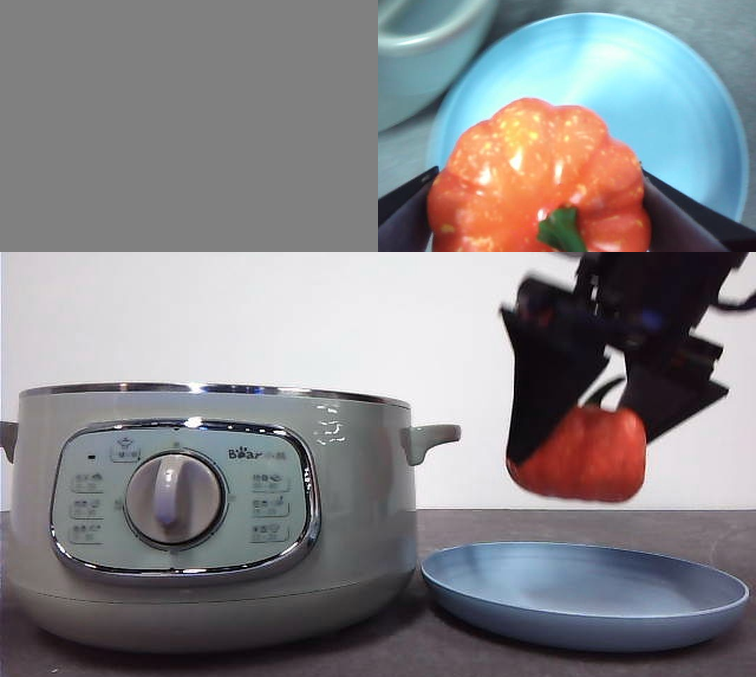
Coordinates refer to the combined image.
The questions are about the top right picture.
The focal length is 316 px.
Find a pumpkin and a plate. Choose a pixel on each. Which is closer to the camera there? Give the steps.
Pumpkin: pixel (539, 186), depth ≈ 9.1 cm
Plate: pixel (672, 94), depth ≈ 23.0 cm
Compare the depths: 9.1 < 23.0
Answer: pumpkin
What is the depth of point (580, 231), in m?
0.093
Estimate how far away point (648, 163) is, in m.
0.229
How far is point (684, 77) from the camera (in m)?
0.223
